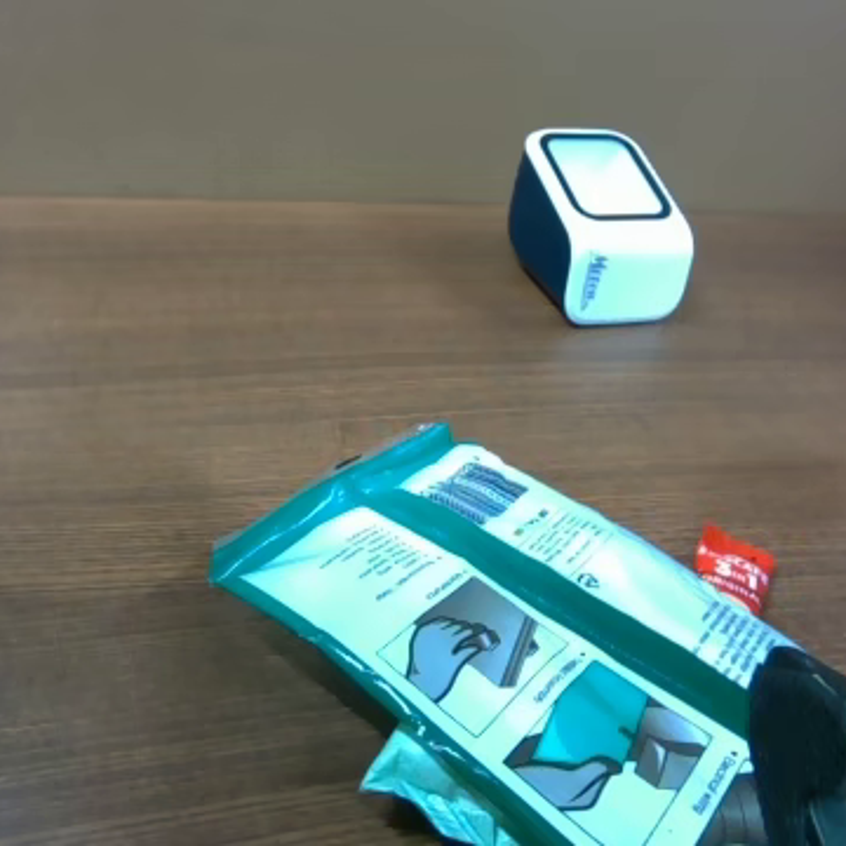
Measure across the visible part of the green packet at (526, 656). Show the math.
Actual span ≈ 17.1 cm
Opposite edges: (298, 496), (735, 802)
Apparent span = √((735 − 298)² + (802 − 496)²) = 533 px
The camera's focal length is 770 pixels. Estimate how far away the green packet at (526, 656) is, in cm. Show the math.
Distance = focal length × actual span / apparent span = 770 × 17.1 / 533 = 24.7 cm
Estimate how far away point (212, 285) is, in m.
0.49
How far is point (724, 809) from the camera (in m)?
0.20
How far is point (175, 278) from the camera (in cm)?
49.3
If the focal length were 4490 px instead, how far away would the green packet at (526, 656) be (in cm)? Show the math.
Distance = focal length × actual span / apparent span = 4490 × 17.1 / 533 = 144.1 cm
